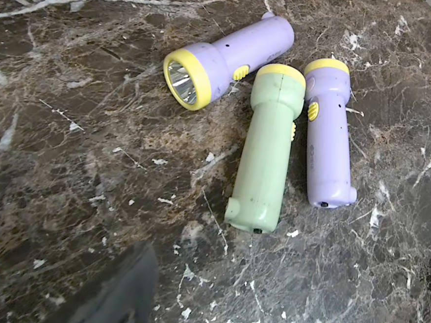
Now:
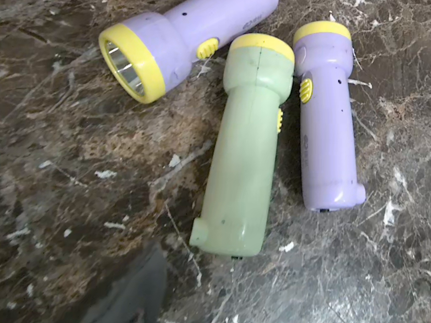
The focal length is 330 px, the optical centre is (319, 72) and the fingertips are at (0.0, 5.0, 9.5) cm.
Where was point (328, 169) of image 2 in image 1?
[329, 171]
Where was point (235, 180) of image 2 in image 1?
[260, 170]
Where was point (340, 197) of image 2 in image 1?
[338, 193]
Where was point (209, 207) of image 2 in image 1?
[240, 189]
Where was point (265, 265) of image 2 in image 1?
[275, 245]
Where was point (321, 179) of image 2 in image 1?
[324, 178]
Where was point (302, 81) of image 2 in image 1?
[310, 103]
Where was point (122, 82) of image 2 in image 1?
[175, 93]
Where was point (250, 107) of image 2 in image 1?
[272, 118]
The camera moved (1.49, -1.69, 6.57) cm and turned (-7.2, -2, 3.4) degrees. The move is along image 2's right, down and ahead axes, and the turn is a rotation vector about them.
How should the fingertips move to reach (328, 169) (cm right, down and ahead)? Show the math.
Match in image 1: (329, 171)
Lens distortion: small
With the camera's turn undone = (329, 171) rotated by (7.2, 2, -3.4) degrees = (345, 126)
Disparity in y = 126 - 169 = -43 px
Pixels from centre = 126 - 72 = 54 px
Depth = (focal length * move down - pixels from centre * move ahead) / disparity = (330 * (-1.69) - 54 * 6.57) / (-43) = (-557.7 - 354.78) / (-43) = -912.48 / (-43) = 21.2 cm
Right of the camera ≈ 0.6 cm
Down from the camera ≈ 5.9 cm
From the fingertips = (right, down, depth) - fingertips = (0.6, 5.9, 21.2) - (0.0, 5.0, 9.5) = (0.6, 0.9, 11.7) cm
Between the fingers? no
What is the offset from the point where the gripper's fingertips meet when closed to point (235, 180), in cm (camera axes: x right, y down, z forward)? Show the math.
Match in image 1: (260, 170)
Lens distortion: small
With the camera's turn undone = (260, 170) rotated by (7.2, 2, -3.4) degrees = (278, 129)
Disparity in y = 129 - 180 = -51 px
Pixels from centre = 129 - 72 = 57 px
Depth = (focal length * move down - pixels from centre * move ahead) / disparity = (330 * (-1.69) - 57 * 6.57) / (-51) = (-557.7 - 374.49) / (-51) = -932.19 / (-51) = 18.3 cm
Right of the camera ≈ -4.6 cm
Down from the camera ≈ 5.6 cm
From the fingertips = (right, down, depth) - fingertips = (-4.6, 5.6, 18.3) - (0.0, 5.0, 9.5) = (-4.6, 0.6, 8.8) cm
Between the fingers? no
